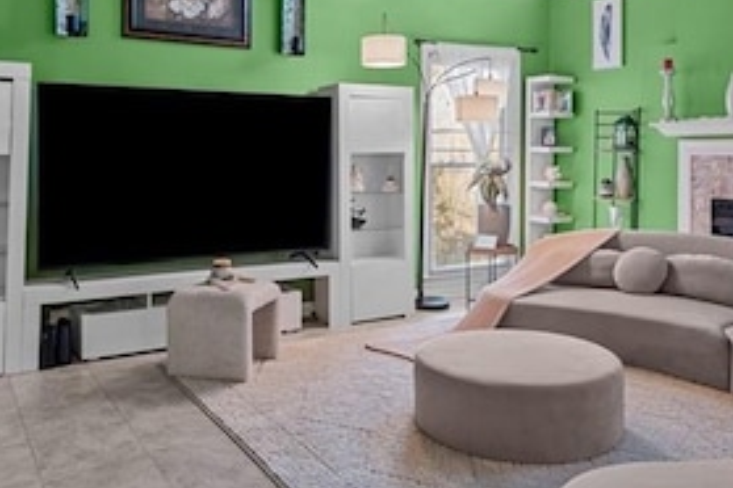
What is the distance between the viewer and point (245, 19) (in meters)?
5.36

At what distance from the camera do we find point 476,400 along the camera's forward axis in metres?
3.16

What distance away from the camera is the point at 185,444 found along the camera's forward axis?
337cm

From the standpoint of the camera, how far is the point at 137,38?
4965 mm

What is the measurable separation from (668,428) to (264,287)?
2.25m

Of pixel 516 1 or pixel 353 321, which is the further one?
pixel 516 1

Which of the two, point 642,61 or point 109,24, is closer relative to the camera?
point 109,24

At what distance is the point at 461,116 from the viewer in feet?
18.8

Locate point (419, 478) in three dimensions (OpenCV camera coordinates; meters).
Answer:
(0.20, 0.86, 2.99)

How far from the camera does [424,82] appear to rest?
6273 mm

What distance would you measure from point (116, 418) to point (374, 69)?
3.46 meters

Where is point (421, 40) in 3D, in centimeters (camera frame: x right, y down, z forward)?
(46, -171, 620)

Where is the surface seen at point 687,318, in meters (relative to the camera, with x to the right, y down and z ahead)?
(1.68, 0.37, 4.10)

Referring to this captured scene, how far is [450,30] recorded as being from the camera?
20.9 ft

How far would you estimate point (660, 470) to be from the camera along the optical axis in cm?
219

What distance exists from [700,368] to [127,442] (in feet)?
9.15

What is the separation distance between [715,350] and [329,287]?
250 centimetres

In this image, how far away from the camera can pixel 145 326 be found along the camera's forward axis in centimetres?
477

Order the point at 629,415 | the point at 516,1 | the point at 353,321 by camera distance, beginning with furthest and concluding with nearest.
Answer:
the point at 516,1 > the point at 353,321 > the point at 629,415

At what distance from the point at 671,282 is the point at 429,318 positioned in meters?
1.79

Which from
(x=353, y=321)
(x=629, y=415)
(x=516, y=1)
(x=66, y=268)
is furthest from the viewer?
(x=516, y=1)

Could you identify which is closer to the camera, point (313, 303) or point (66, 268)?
point (66, 268)

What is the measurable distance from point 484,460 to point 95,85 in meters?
3.21
